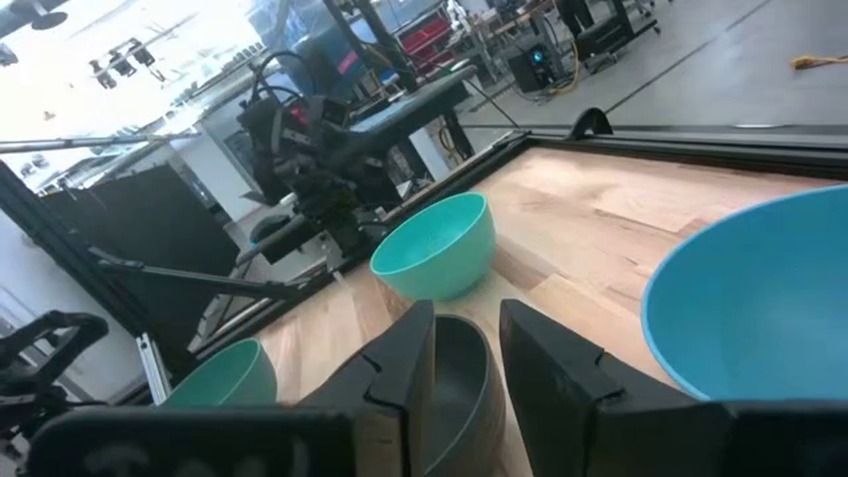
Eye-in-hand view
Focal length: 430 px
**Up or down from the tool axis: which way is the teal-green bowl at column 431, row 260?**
Down.

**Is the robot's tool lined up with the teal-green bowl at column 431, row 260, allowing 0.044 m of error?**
No.

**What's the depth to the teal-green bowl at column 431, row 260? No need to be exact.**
0.41 m.

